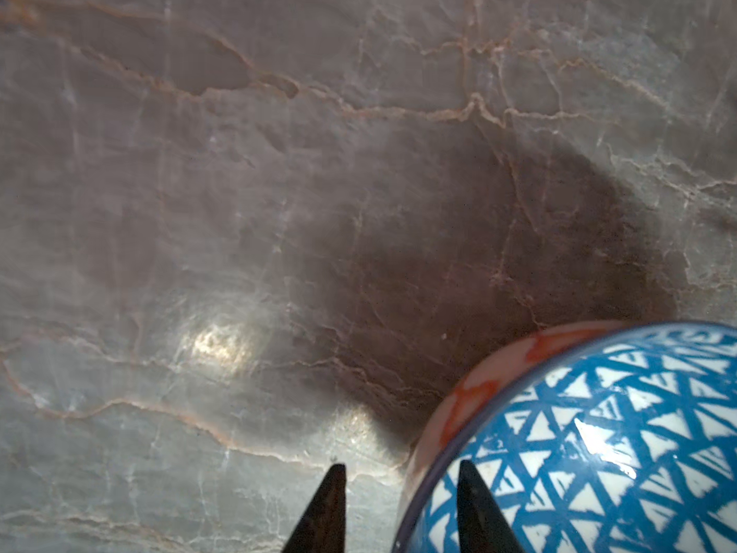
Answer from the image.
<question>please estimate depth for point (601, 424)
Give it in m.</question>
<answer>Roughly 0.116 m from the viewpoint.</answer>
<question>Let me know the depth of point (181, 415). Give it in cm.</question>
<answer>Depth: 12.1 cm.</answer>
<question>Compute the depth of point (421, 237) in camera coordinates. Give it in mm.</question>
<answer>I'd say 115 mm.</answer>
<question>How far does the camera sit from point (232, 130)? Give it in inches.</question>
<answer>Roughly 4.2 in.</answer>
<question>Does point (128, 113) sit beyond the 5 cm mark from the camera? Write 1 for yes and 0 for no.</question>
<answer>1</answer>
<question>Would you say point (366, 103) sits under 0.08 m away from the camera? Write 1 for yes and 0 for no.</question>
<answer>0</answer>
